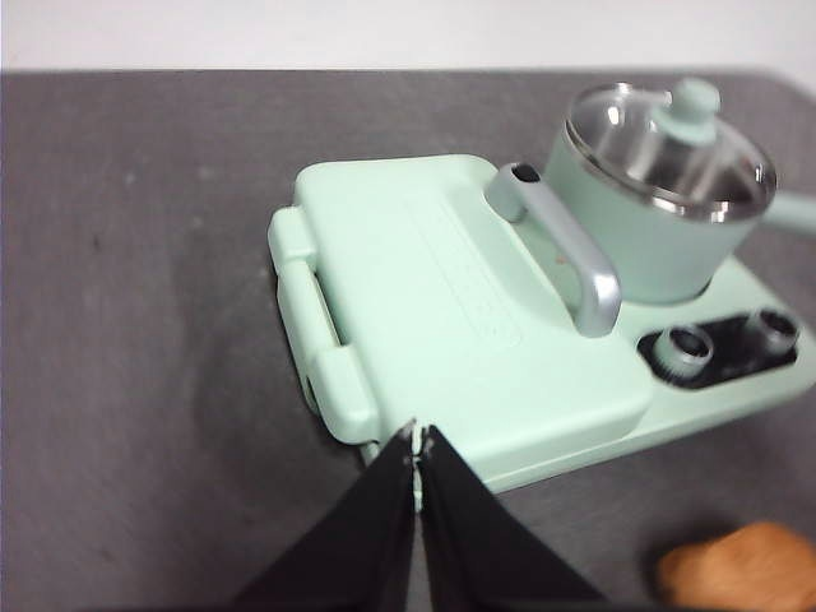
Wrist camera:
> With a dark bar growing down from the image's top, would the lid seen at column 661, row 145 stay uncovered longer than the knob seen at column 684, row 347?
A) yes
B) no
B)
> Which image half, right or left, should the arm drop a lid in so it shares a side with the lid?
A) right
B) left
A)
> Suppose the picture is rotated 270 degrees counterclockwise. Is the lid then in the bottom or top half?
A) top
B) bottom
B)
> Scanning this image right to left, as in Arabic, would you reach the knob before or after the centre?
A) after
B) before
B)
> Suppose the image is a map with north at the top. Is the lid north of the knob?
A) no
B) yes
B)
